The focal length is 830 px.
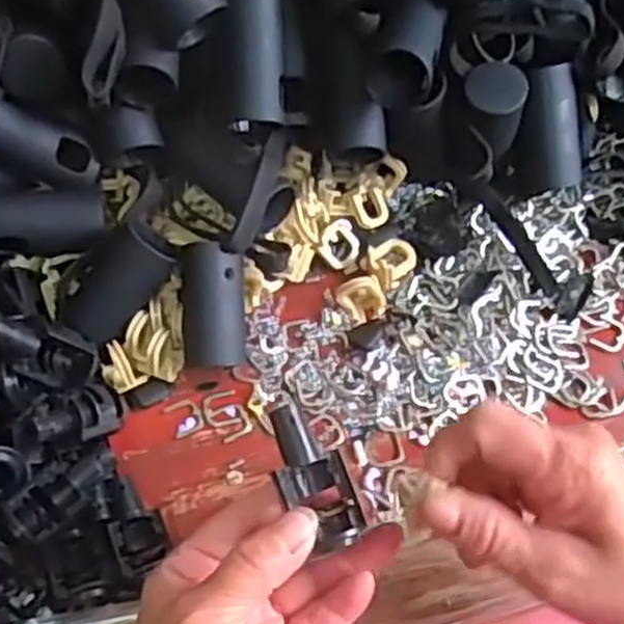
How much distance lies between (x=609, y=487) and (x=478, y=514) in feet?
0.143

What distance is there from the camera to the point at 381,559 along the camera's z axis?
0.301 meters

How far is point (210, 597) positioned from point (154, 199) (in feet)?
0.811

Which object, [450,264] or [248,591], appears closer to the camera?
[248,591]

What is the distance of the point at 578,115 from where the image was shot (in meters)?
0.449

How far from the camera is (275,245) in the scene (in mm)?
439

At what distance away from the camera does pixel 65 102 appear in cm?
41.8

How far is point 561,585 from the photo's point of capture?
268 mm

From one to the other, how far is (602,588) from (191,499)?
20.1 cm

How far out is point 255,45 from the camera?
1.337ft

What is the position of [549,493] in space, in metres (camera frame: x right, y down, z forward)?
(0.079, 0.061, 0.271)

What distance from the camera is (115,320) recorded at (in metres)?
0.417

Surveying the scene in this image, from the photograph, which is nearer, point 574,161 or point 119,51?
point 119,51

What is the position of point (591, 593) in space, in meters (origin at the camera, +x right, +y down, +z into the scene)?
(0.093, 0.094, 0.266)

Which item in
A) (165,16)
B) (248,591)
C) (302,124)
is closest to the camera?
(248,591)

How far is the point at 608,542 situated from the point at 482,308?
0.639 ft

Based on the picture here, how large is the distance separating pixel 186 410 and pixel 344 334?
93mm

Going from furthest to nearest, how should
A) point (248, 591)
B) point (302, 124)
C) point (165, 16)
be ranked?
1. point (302, 124)
2. point (165, 16)
3. point (248, 591)

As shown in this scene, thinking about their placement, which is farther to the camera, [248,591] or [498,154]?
[498,154]

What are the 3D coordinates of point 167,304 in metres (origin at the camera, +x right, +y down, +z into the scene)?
(-0.075, -0.002, 0.434)

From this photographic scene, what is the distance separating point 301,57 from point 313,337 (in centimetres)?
14.0

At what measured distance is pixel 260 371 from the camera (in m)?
0.430

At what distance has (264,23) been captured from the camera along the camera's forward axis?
1.343ft
